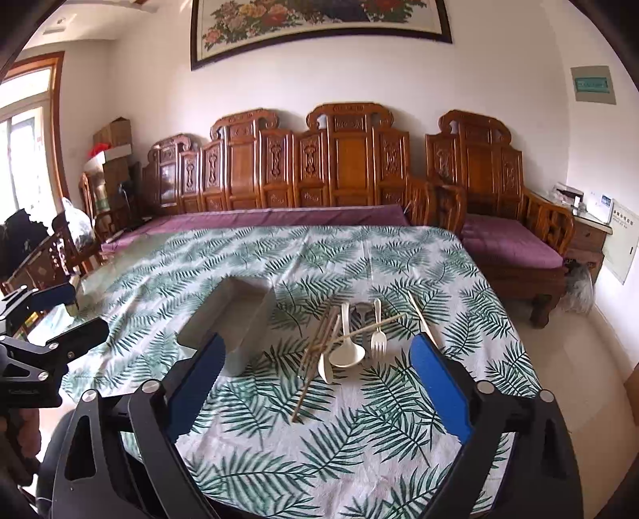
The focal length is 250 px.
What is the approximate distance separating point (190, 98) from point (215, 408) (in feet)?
6.524

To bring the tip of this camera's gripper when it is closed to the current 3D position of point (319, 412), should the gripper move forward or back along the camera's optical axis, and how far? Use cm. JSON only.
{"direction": "forward", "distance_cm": 16.1}

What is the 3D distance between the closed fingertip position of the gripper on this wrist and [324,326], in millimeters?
315

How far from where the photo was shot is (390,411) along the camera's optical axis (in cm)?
28.1

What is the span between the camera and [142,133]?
150.9 centimetres

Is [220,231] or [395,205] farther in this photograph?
[395,205]

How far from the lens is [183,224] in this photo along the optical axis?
1.412 meters

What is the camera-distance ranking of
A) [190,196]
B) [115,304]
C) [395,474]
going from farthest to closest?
[190,196]
[115,304]
[395,474]

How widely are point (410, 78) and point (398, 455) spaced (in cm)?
168.5

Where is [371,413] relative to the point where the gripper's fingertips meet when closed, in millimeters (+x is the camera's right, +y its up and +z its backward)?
(70, -154, -153)

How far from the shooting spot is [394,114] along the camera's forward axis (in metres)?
1.217

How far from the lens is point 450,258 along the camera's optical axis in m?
0.613

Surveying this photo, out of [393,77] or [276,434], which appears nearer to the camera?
[276,434]

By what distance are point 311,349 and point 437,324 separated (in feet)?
0.779

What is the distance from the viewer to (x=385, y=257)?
0.643 metres

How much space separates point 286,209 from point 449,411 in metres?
1.444

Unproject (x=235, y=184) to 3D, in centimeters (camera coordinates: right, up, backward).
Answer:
(-55.4, 57.4, -152.1)

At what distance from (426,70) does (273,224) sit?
1.338 meters

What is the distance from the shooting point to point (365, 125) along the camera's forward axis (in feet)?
4.107

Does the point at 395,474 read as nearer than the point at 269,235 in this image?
Yes

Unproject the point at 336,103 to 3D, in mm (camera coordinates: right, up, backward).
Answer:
(113, 991, -1226)

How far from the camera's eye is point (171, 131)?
1479mm

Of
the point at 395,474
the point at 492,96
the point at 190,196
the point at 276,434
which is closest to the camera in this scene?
the point at 395,474

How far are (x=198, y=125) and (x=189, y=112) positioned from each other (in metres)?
0.150

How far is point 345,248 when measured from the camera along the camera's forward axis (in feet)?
2.298

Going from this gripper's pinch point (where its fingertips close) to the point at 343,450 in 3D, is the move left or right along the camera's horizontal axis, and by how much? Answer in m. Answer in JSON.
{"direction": "right", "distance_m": 0.030}

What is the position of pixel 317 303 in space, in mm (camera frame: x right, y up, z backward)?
(-1, -68, -495)
